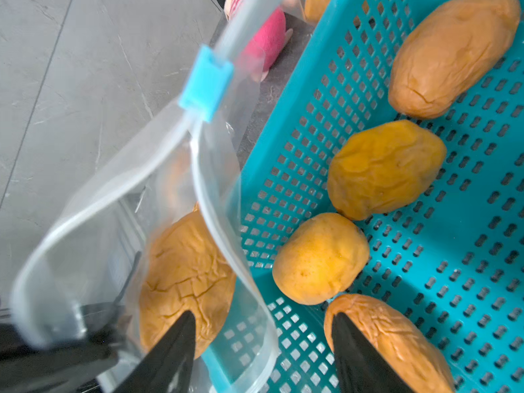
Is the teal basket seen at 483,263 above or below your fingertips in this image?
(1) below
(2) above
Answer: (2)
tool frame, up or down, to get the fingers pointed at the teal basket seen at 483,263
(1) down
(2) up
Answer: (1)
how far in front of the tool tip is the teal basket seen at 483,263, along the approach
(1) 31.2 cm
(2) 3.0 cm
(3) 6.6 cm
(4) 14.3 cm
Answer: (3)
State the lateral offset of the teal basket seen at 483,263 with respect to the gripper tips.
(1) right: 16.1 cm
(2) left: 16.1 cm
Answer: (1)
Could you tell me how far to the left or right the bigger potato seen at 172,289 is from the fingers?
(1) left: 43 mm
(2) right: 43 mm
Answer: (1)
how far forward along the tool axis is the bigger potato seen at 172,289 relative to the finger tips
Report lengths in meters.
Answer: 0.010 m
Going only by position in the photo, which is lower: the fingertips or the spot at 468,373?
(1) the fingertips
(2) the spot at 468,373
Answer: (2)
